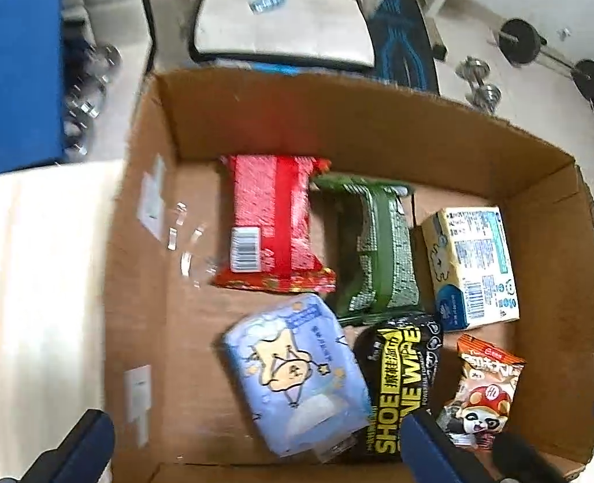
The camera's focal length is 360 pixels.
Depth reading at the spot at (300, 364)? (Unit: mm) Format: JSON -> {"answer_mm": 202}
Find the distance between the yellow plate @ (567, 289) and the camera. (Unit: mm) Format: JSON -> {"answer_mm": null}
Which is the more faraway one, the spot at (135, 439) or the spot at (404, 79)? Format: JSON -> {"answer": "spot at (404, 79)"}
